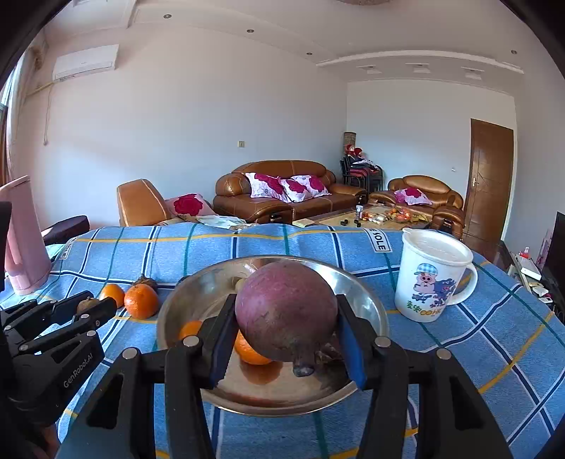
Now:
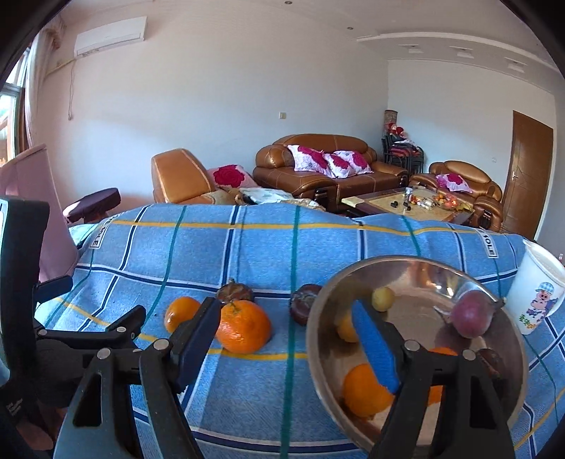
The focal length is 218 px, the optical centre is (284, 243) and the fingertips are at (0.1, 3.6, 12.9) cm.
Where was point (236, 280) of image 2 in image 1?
[148, 276]
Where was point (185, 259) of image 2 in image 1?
[120, 264]
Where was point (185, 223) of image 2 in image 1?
[122, 239]
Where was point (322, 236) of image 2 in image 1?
[205, 243]
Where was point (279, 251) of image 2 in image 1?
[176, 256]
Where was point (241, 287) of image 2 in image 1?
[148, 279]
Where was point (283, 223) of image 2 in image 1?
[181, 236]
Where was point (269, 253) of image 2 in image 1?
[170, 257]
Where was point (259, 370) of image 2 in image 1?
[146, 328]
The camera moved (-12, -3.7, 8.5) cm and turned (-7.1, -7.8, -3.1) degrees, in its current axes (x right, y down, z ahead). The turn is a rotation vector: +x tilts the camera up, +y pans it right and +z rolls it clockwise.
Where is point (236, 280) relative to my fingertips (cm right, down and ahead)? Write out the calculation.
Match in image 1: (148, 276)
Lens distortion: too large to triangulate
Estimated depth ≈ 24.1 cm
Right of the camera ≈ -5.5 cm
Down from the camera ≈ 4.2 cm
From the fingertips = (right, down, depth) − fingertips = (-5.5, 4.2, 24.1) − (0.1, 3.6, 12.9) = (-5.6, 0.6, 11.2) cm
Between the fingers? no
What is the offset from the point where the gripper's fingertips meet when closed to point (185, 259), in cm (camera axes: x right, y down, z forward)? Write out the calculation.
Match in image 1: (120, 264)
Lens distortion: too large to triangulate
Estimated depth ≈ 25.1 cm
Right of the camera ≈ -12.5 cm
Down from the camera ≈ 2.1 cm
From the fingertips = (right, down, depth) − fingertips = (-12.5, 2.1, 25.1) − (0.1, 3.6, 12.9) = (-12.6, -1.5, 12.2) cm
Between the fingers? no
